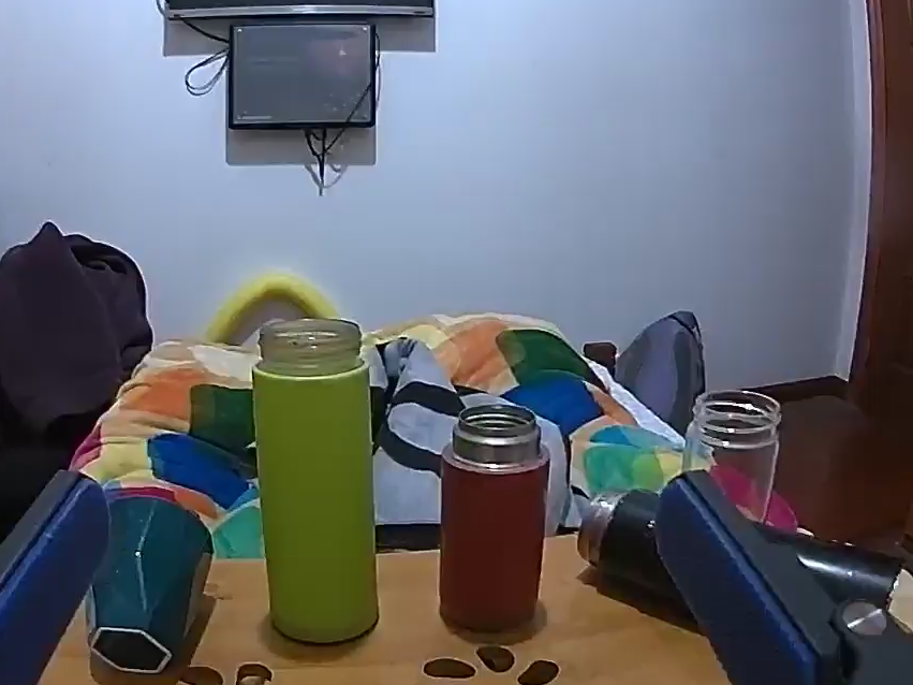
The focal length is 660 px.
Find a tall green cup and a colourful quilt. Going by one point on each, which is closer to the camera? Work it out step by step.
Tall green cup: at (309, 377), depth ≈ 32.3 cm
Colourful quilt: at (178, 431), depth ≈ 84.6 cm
Comparison: 32.3 < 84.6
Answer: tall green cup
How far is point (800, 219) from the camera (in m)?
2.103
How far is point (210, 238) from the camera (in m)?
1.850
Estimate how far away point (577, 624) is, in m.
0.350
